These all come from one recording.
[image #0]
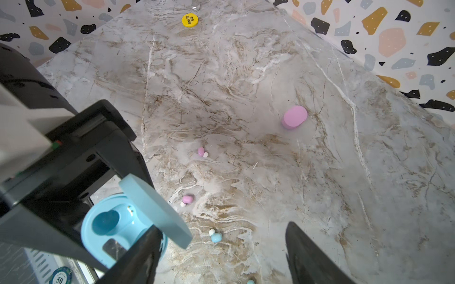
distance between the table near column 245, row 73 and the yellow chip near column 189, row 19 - 9.8 inches.
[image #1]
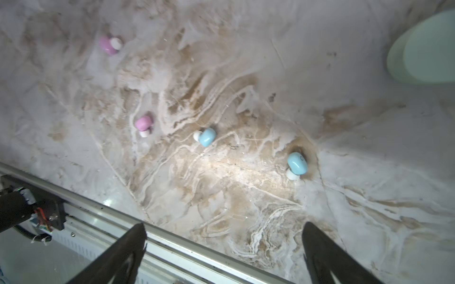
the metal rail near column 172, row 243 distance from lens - 9.7 inches.
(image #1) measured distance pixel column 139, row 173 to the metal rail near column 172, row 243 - 4.5 inches.
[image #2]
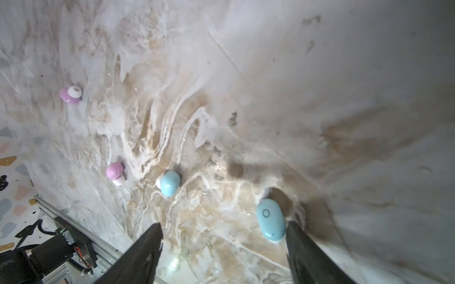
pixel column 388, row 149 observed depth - 2.7 inches.
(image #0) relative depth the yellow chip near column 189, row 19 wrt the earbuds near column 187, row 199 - 6.3 inches.
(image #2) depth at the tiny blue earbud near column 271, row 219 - 3.8 inches.
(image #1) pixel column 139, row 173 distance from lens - 9.5 inches.
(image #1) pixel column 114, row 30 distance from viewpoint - 7.9 inches.
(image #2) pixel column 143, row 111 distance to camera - 5.6 inches.
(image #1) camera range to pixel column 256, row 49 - 6.1 inches.
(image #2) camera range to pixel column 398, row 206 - 2.8 inches.
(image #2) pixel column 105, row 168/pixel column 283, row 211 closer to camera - Pixel column 283, row 211.
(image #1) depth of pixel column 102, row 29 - 8.1 inches.
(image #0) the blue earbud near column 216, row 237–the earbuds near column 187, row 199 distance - 3.5 inches.
